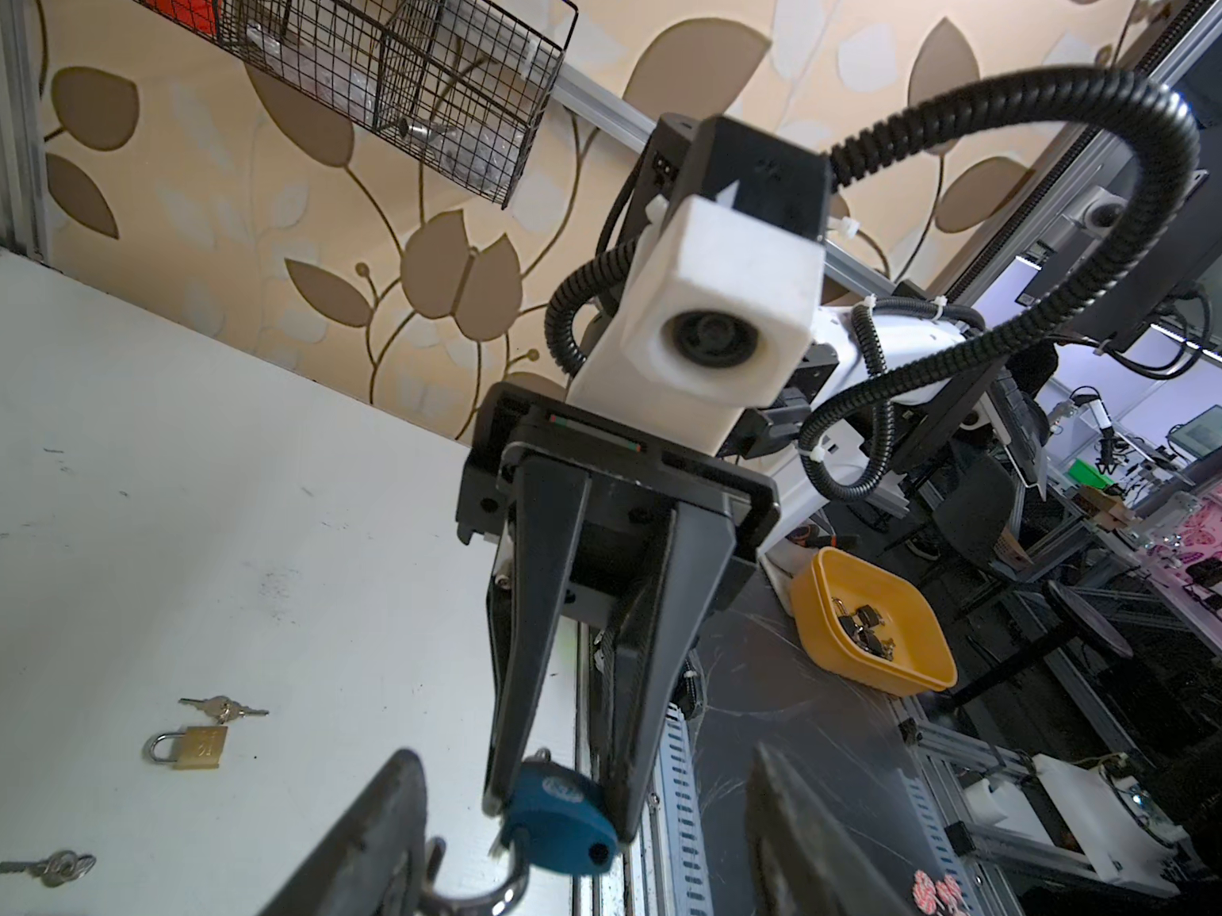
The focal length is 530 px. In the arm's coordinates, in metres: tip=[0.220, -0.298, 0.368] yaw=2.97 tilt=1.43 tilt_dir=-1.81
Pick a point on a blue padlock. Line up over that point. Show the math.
Blue padlock: at (556, 807)
Where the gripper would land: (532, 844)
Error right in the image ≈ 0.004 m
Error up in the image ≈ 0.006 m
Image right, in the arm's axes = (cos(yaw), sin(yaw)) = (cos(2.97), sin(2.97)) = (-0.985, 0.171)
Image up, in the arm's axes = (-sin(yaw), cos(yaw)) = (-0.171, -0.985)
Move = error right × image right + error up × image up = 0.004 × (-0.985, 0.171) + 0.006 × (-0.171, -0.985) = (-0.005, -0.005) m
New position = tip + move = (0.220, -0.298) + (-0.005, -0.005) = (0.215, -0.303) m
Length of the move = √((-0.005)² + (-0.005)²) = 0.007 m
Lined up already (within 0.02 m)? 0.007 < 0.02, so yes
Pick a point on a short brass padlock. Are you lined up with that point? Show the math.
Short brass padlock: at (202, 741)
Where the gripper would land: (532, 844)
Error right in the image ≈ -0.130 m
Error up in the image ≈ 0.152 m
Image right, in the arm's axes = (cos(yaw), sin(yaw)) = (cos(2.97), sin(2.97)) = (-0.985, 0.171)
Image up, in the arm's axes = (-sin(yaw), cos(yaw)) = (-0.171, -0.985)
Move = error right × image right + error up × image up = -0.130 × (-0.985, 0.171) + 0.152 × (-0.171, -0.985) = (0.102, -0.172) m
New position = tip + move = (0.220, -0.298) + (0.102, -0.172) = (0.322, -0.470) m
Length of the move = √(0.102² + (-0.172)²) = 0.200 m
Lined up (within 0.02 m)? 0.200 ≥ 0.02, so no
